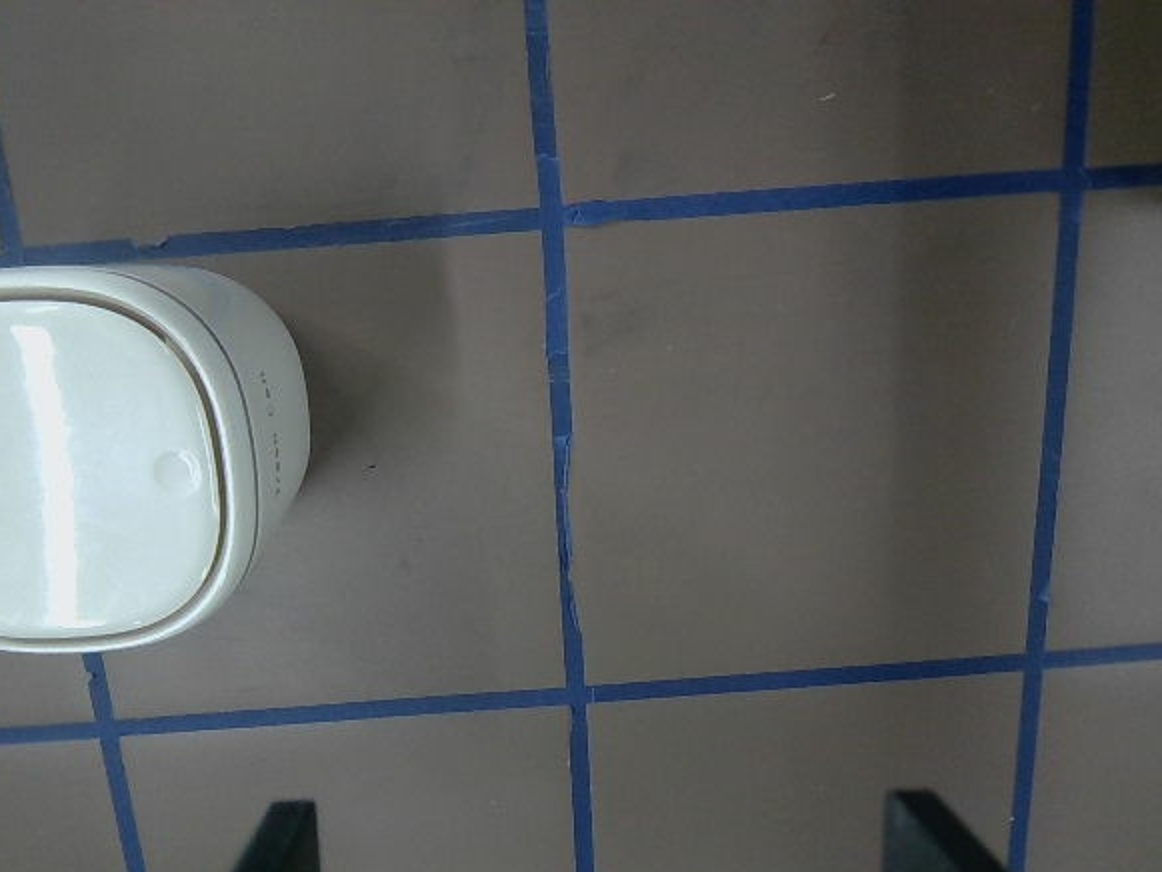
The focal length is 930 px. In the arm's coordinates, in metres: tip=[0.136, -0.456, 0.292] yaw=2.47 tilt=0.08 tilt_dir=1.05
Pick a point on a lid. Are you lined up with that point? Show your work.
Lid: at (53, 489)
Where the gripper would land: (544, 484)
Gap right in the picture ≈ -0.162 m
Gap up in the picture ≈ 0.030 m
Picture right, in the arm's axes = (cos(yaw), sin(yaw)) = (cos(2.47), sin(2.47)) = (-0.783, 0.622)
Picture up, in the arm's axes = (-sin(yaw), cos(yaw)) = (-0.622, -0.783)
Move = gap right × picture right + gap up × picture up = -0.162 × (-0.783, 0.622) + 0.030 × (-0.622, -0.783) = (0.108, -0.124) m
New position = tip + move = (0.136, -0.456) + (0.108, -0.124) = (0.244, -0.580) m
Length of the move = √(0.108² + (-0.124)²) = 0.164 m
Lined up (within 0.02 m)? 0.164 ≥ 0.02, so no
